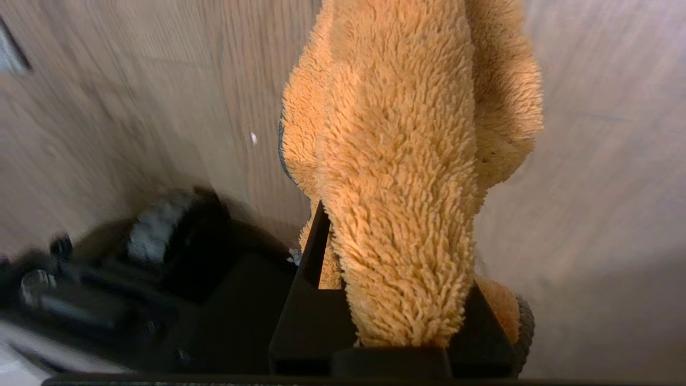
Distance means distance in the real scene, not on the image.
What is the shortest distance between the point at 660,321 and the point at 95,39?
739 mm

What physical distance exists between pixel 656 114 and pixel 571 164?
0.069m

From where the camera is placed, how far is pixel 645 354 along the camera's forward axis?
459 mm

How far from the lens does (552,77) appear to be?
0.890ft

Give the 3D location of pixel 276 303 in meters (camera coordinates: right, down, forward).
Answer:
(-0.086, 0.147, 0.446)

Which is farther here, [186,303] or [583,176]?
[186,303]

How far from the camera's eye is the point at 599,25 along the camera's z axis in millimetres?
241

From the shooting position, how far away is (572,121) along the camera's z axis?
0.290m

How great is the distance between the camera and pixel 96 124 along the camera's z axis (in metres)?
0.479

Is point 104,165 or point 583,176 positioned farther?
point 104,165

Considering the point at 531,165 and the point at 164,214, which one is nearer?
the point at 531,165

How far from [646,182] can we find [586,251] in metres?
0.102

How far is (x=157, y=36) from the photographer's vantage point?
1.161ft

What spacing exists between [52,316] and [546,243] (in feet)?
1.715

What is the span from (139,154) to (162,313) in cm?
25.0

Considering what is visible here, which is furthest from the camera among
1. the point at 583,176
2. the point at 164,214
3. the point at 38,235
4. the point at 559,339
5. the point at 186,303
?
the point at 38,235

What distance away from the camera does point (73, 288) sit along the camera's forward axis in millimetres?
359

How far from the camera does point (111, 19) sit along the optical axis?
35.7cm

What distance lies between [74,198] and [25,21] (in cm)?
35.6

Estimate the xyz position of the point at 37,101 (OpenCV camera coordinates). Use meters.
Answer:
(-0.432, -0.124, 0.487)

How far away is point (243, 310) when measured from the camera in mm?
405

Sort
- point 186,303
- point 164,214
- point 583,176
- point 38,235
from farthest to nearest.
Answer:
point 38,235, point 164,214, point 186,303, point 583,176

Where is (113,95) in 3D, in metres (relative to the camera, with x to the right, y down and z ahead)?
(-0.286, -0.118, 0.430)
